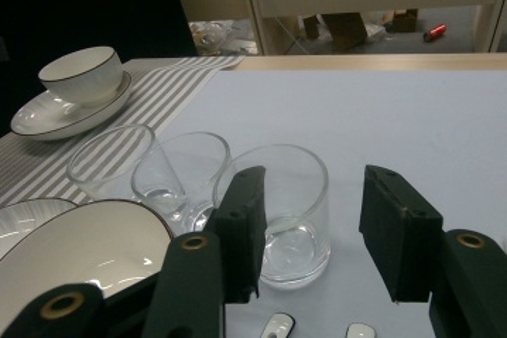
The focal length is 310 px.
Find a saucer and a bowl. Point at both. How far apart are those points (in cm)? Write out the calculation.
Saucer: at (50, 119), depth ≈ 48.9 cm
Bowl: at (81, 77), depth ≈ 43.4 cm
Offset in the image plane ≈ 10.1 cm
Depth offset = 48.9 − 43.4 = 5.5 cm
Straight-line distance = √(offset in the image plane² + depth offset²) = √(10.1² + 5.5²) = 11.5 cm
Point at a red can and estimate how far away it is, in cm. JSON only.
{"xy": [435, 33], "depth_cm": 189.0}
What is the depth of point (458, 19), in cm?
206.0
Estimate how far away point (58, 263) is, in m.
0.183
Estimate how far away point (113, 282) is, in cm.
19.7
